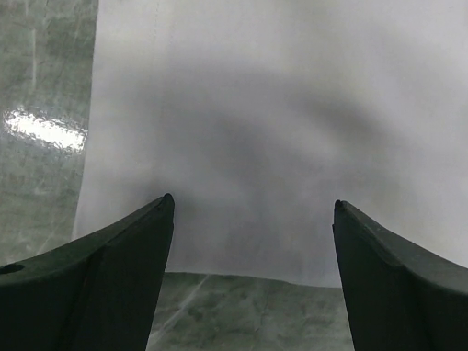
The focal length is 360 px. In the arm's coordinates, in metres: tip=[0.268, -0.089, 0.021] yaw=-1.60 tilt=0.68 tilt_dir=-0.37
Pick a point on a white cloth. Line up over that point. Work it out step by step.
White cloth: at (278, 79)
Spot straight below the gripper: (246, 196)
Gap right in the image ~ 0.014 m
Gap up in the image ~ 0.051 m
Image right, in the arm's axes = (cos(yaw), sin(yaw)) = (cos(-1.60), sin(-1.60)) = (-0.029, -1.000)
Image up, in the arm's axes = (-sin(yaw), cos(yaw)) = (1.000, -0.029)
Move = gap right * image right + gap up * image up = 0.014 * (-0.029, -1.000) + 0.051 * (1.000, -0.029) = (0.051, -0.015) m
New position = tip + move = (0.268, -0.089) + (0.051, -0.015) = (0.319, -0.104) m
Distance to move = sqrt(0.051**2 + (-0.015)**2) = 0.053 m
Already lined up (within 0.02 m)? 0.053 >= 0.02, so no
